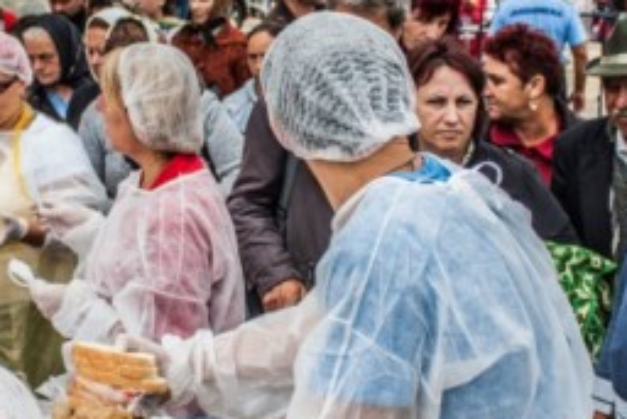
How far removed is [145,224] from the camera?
3.28 m

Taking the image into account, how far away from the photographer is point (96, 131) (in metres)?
5.25

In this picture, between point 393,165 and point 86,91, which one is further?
point 86,91

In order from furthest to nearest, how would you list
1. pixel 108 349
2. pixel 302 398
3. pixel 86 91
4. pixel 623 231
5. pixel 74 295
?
pixel 86 91, pixel 623 231, pixel 74 295, pixel 108 349, pixel 302 398

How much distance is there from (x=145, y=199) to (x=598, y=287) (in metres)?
1.49

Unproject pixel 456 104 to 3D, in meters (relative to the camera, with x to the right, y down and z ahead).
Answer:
(0.49, -0.37, 3.86)

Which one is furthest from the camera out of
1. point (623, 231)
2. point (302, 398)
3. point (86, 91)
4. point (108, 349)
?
point (86, 91)

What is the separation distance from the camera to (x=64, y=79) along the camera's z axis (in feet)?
20.1

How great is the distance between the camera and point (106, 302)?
3.33 meters

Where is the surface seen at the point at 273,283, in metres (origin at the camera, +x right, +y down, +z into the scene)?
(-0.15, 0.27, 4.06)

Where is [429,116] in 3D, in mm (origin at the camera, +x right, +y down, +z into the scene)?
(398, -322, 3834)

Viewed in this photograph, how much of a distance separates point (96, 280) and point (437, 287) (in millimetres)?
1636

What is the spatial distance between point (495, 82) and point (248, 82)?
5.62ft

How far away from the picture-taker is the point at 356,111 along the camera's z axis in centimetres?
221

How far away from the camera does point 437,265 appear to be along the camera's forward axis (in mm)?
2031

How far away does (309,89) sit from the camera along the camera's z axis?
2239 millimetres

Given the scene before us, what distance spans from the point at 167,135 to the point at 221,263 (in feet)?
1.39

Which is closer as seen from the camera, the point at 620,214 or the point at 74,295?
the point at 74,295

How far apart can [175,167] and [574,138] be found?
1.67 m

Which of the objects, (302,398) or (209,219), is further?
(209,219)

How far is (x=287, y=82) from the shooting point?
89.8 inches

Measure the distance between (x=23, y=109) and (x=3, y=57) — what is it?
28 cm

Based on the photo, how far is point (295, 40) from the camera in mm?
2350
